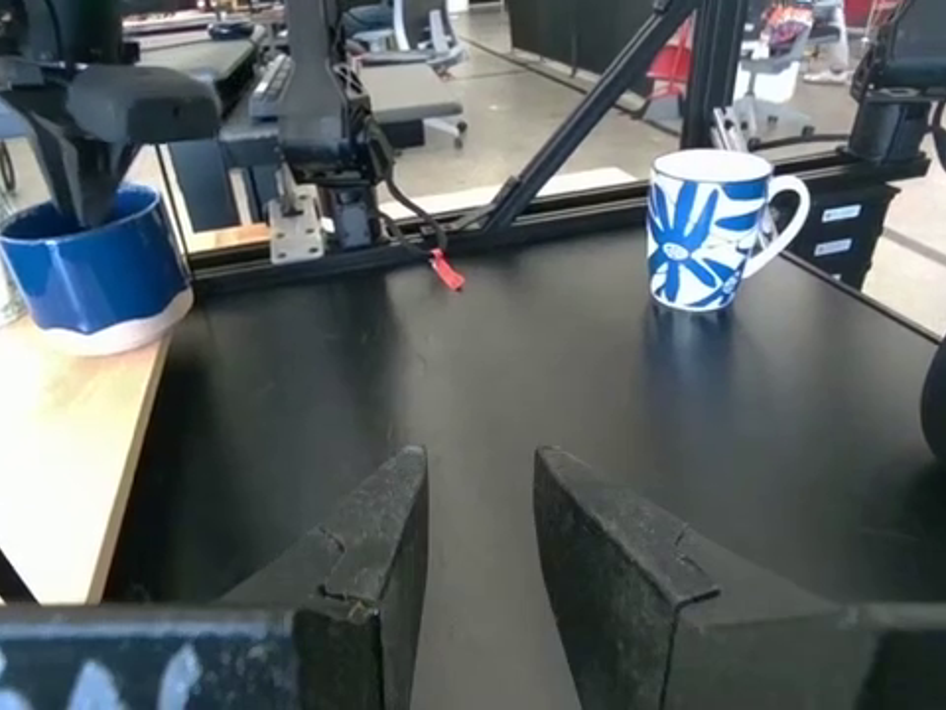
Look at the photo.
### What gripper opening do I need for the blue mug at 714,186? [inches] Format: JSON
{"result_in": 4.2}

